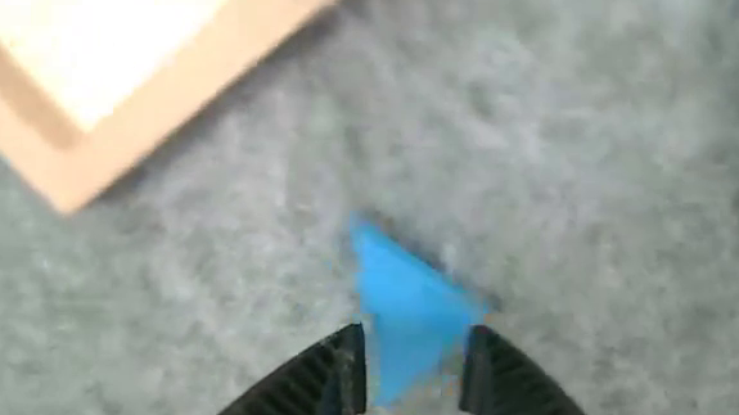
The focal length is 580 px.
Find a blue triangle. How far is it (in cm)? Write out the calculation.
Position in the image: (405, 302)
Edge pixels: (361, 310), (472, 295)
Span in pixels = sqrt((472 - 361)^2 + (310 - 295)^2) = 112 px
Real span ≈ 2.5 cm
Depth = focal length * real span / span in pixels = 580 * 2.5 / 112 = 12.9 cm
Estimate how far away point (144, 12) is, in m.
0.10
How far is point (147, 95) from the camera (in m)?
0.10
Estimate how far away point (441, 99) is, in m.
0.11
